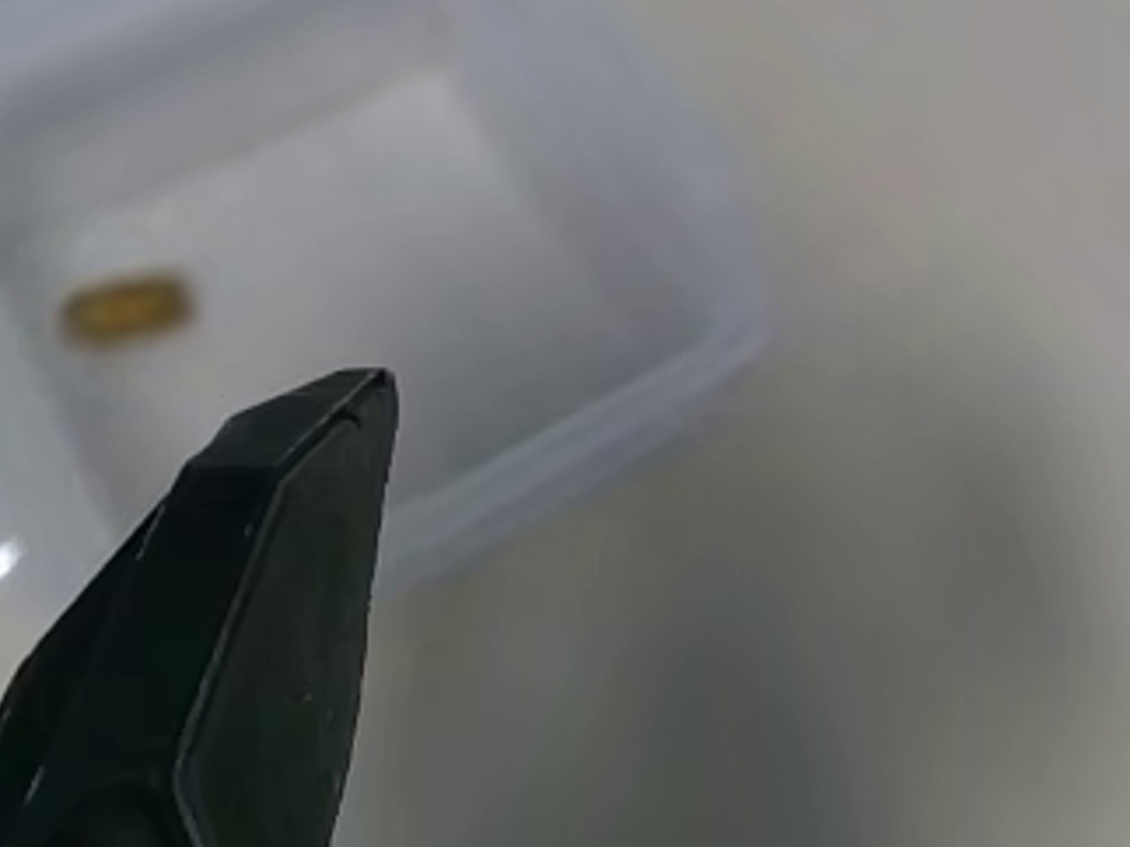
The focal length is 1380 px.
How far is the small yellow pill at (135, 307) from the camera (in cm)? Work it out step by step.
Real span ~ 2.2 cm
Opposite edges: (62, 324), (192, 295)
Apparent span = sqrt((192 - 62)**2 + (324 - 295)**2) = 133 px
Depth = focal length * real span / apparent span = 1380 * 2.2 / 133 = 22.8 cm
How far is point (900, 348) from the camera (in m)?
0.221
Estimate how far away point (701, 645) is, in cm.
19.4
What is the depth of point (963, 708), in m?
0.187
